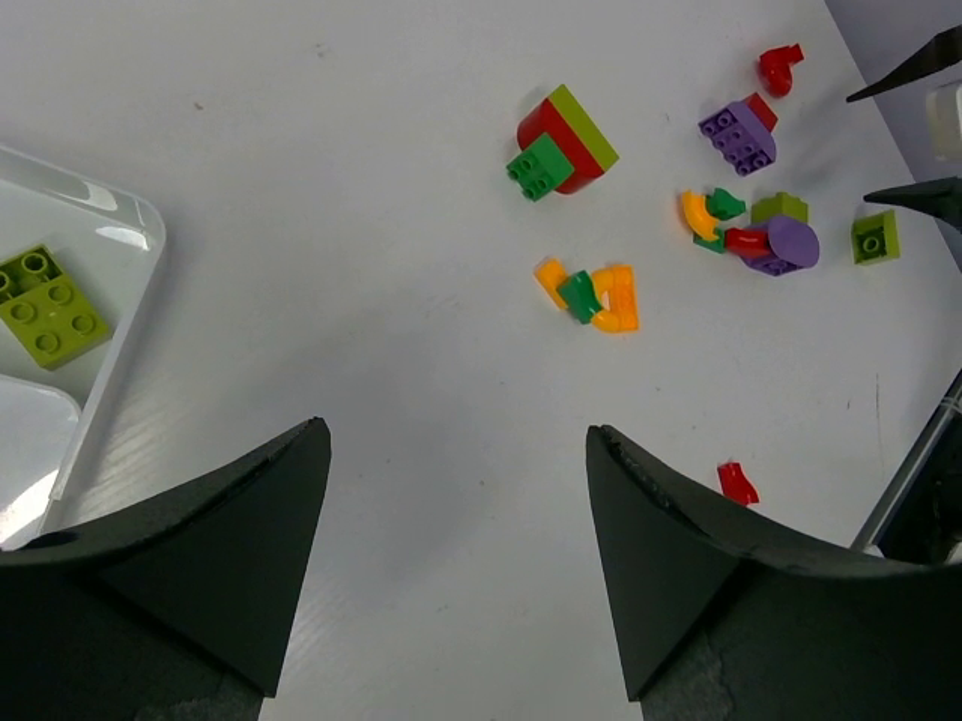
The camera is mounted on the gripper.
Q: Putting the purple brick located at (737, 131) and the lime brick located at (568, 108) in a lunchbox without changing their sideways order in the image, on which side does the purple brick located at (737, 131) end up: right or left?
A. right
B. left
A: A
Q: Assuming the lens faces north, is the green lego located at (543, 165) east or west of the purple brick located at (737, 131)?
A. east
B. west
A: B
